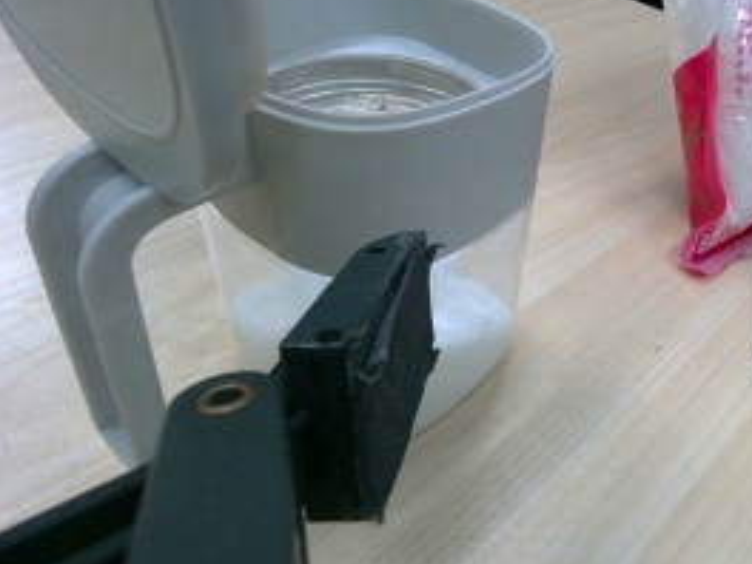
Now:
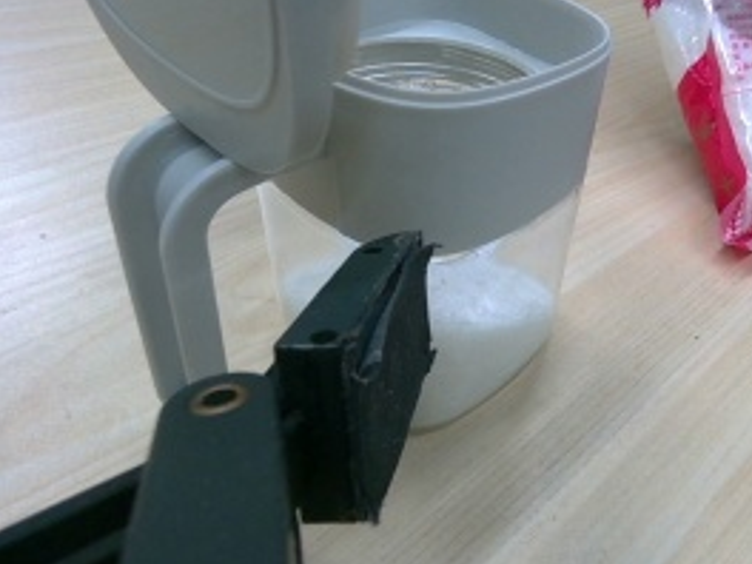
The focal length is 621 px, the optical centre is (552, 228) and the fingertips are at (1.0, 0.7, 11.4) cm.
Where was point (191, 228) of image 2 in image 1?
[114, 258]
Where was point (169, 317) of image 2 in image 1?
[99, 348]
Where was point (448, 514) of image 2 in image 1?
[401, 536]
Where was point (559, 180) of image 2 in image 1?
[509, 195]
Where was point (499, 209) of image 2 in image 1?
[448, 224]
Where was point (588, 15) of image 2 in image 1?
[531, 30]
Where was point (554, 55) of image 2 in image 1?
[500, 69]
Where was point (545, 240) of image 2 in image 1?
[499, 255]
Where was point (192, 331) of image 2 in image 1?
[121, 364]
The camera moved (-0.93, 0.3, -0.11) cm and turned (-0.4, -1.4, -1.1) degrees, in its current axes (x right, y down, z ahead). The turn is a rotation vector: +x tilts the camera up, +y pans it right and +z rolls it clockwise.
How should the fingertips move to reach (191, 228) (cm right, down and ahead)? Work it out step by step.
Match in image 1: (114, 258)
Lens distortion: small
With the camera's turn undone = (114, 258) rotated by (0.4, 1.4, 1.1) degrees = (136, 245)
Disparity in x = 136 - 191 = -55 px
Pixels from centre = 136 - 552 = -416 px
Depth = (focal length * move right - pixels from centre * move ahead) / disparity = (621 * (-0.93) - (-416) * (-0.11)) / (-55) = (-577.53 - 45.76) / (-55) = -623.29 / (-55) = 11.3 cm
Right of the camera = (x - centre x) * depth / focal length = (191 - 552) * 11.3 / 621 = -6.6 cm
Down from the camera = (y - centre y) * depth / focal length = (228 - 228) * 11.3 / 621 = 0.0 cm
Offset = (right, down, depth) - fingertips = (-6.6, 0.0, 11.3) - (1.0, 0.7, 11.4) = (-7.6, -0.7, -0.1) cm
If I closed now, would that point be between the fingertips? no
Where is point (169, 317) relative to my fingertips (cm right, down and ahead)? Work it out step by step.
Match in image 1: (99, 348)
Lens distortion: small
With the camera's turn undone = (99, 348) rotated by (0.4, 1.4, 1.1) degrees = (120, 333)
Disparity in x = 120 - 169 = -49 px
Pixels from centre = 120 - 552 = -432 px
Depth = (focal length * move right - pixels from centre * move ahead) / disparity = (621 * (-0.93) - (-432) * (-0.11)) / (-49) = (-577.53 - 47.52) / (-49) = -625.05 / (-49) = 12.8 cm
Right of the camera = (x - centre x) * depth / focal length = (169 - 552) * 12.8 / 621 = -7.9 cm
Down from the camera = (y - centre y) * depth / focal length = (317 - 228) * 12.8 / 621 = 1.8 cm
Offset = (right, down, depth) - fingertips = (-7.9, 1.8, 12.8) - (1.0, 0.7, 11.4) = (-8.9, 1.1, 1.4) cm
If I closed now, would that point be between the fingertips? no
